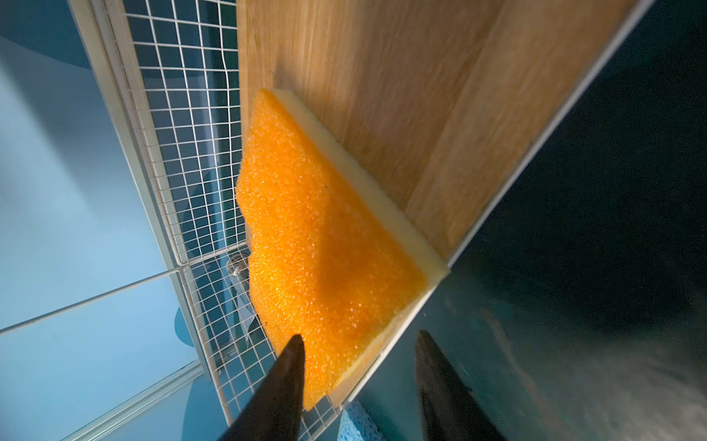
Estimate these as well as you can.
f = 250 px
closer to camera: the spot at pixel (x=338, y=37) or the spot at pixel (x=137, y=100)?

The spot at pixel (x=338, y=37), by the look of it.

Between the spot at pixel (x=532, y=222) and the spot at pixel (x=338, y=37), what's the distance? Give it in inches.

Estimated: 3.9 inches.

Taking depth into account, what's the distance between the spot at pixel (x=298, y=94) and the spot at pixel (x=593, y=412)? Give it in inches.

Straight line: 6.6 inches.

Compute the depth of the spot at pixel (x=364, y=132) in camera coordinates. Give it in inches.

It's about 4.2 inches away.

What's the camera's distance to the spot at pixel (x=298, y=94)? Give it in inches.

5.3 inches from the camera.

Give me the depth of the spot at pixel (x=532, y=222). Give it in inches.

The depth is 3.1 inches.

